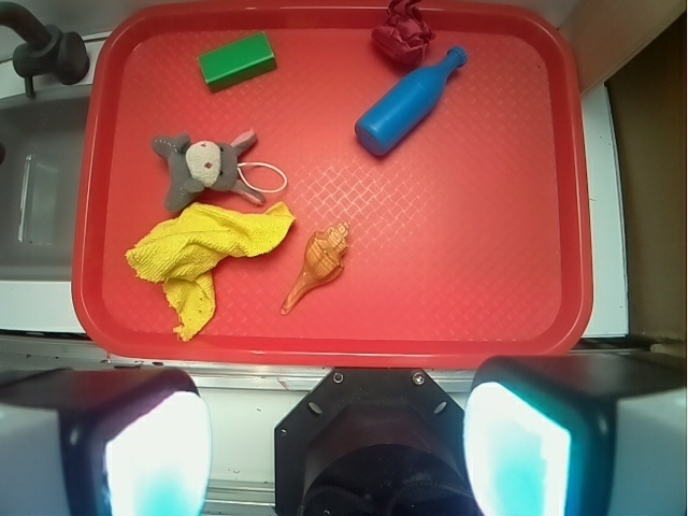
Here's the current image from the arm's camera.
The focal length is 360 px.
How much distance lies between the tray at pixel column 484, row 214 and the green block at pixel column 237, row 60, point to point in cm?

24.2

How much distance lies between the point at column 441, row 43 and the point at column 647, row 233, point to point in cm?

23.5

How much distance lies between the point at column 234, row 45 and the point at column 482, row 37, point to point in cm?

21.6

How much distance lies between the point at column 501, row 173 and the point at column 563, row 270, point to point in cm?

9.4

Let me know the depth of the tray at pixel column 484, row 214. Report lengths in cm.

28.5

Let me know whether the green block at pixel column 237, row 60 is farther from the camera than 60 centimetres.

No.

